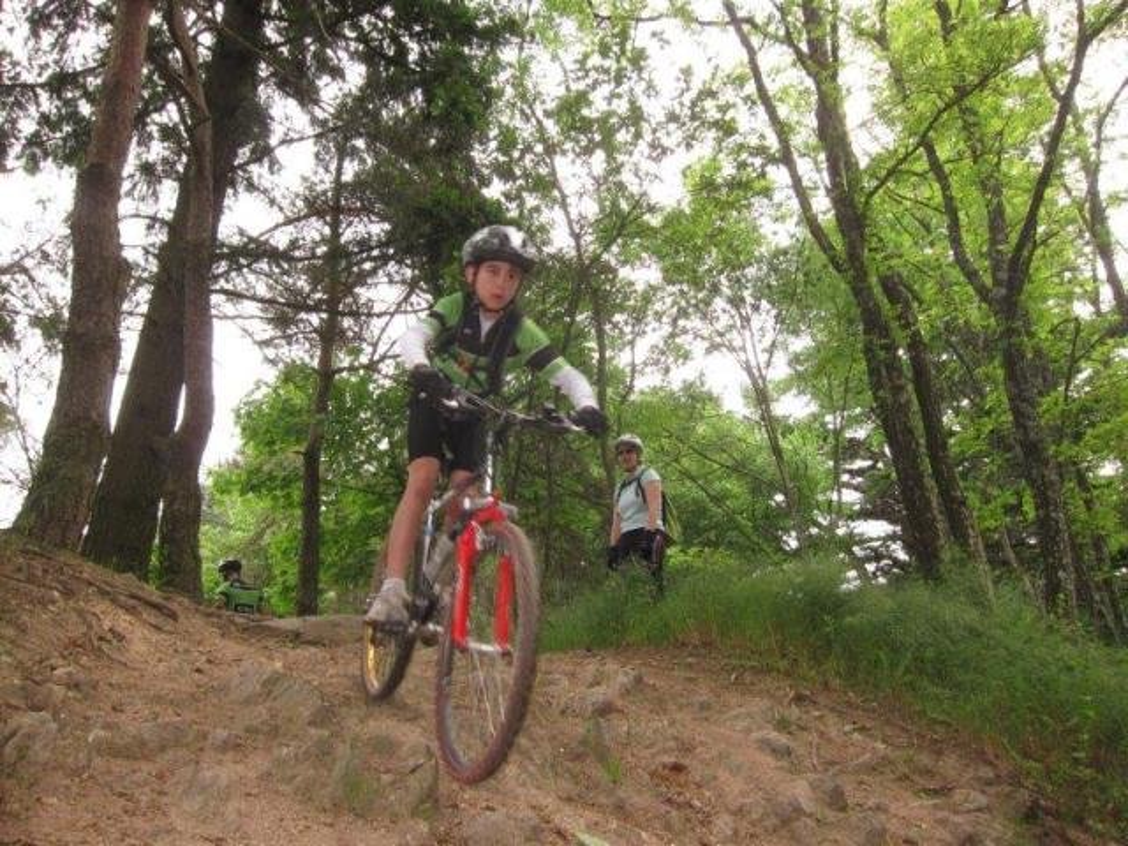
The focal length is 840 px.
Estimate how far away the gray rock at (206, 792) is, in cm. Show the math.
Endpoints: (205, 765), (205, 819)
Real size ≈ 21.4 cm
Apparent size = 819 - 765 = 54 px
Distance from the camera = focal length * real size / apparent size = 840 * 21.4 / 54 = 332.9 cm
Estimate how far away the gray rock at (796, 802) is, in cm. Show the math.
Endpoints: (770, 807), (817, 807)
Real size ≈ 26.7 cm
Apparent size = 817 - 770 = 47 px
Distance from the camera = focal length * real size / apparent size = 840 * 26.7 / 47 = 477.2 cm
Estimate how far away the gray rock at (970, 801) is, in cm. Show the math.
Endpoints: (951, 801), (988, 801)
Real size ≈ 23.1 cm
Apparent size = 988 - 951 = 37 px
Distance from the camera = focal length * real size / apparent size = 840 * 23.1 / 37 = 524.4 cm
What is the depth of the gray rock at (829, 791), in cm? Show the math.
Endpoints: (811, 790), (846, 790)
Real size ≈ 20.4 cm
Apparent size = 846 - 811 = 35 px
Distance from the camera = focal length * real size / apparent size = 840 * 20.4 / 35 = 489.6 cm
